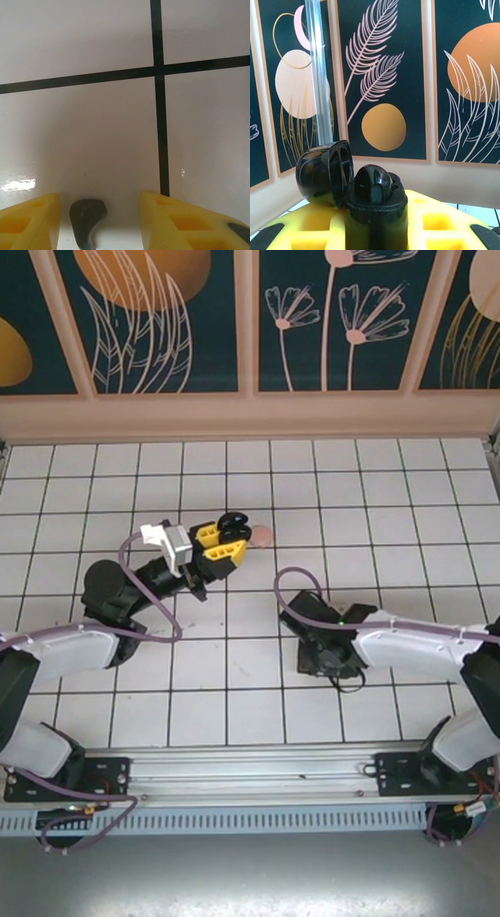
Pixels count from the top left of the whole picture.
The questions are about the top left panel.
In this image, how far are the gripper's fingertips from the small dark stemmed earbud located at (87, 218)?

0.3 inches.

